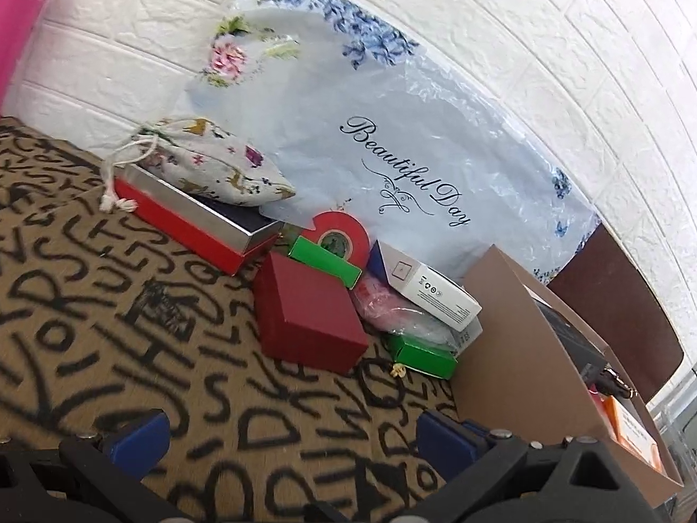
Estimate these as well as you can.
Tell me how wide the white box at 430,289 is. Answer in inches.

The real-world width of the white box at 430,289 is close to 1.3 inches.

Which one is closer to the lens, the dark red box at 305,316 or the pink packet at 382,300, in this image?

Between the dark red box at 305,316 and the pink packet at 382,300, the one closer to the camera is the dark red box.

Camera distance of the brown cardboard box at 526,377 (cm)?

The distance between the lens and the brown cardboard box at 526,377 is 27.3 centimetres.

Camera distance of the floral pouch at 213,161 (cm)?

The floral pouch at 213,161 lies at roughly 29.5 centimetres from the camera.

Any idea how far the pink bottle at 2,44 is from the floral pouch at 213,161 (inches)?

Taking depth into account, the pink bottle at 2,44 and the floral pouch at 213,161 are 10.3 inches apart.

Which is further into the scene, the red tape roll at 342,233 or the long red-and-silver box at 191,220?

In terms of distance to the camera, between the red tape roll at 342,233 and the long red-and-silver box at 191,220 the larger belongs to the red tape roll.

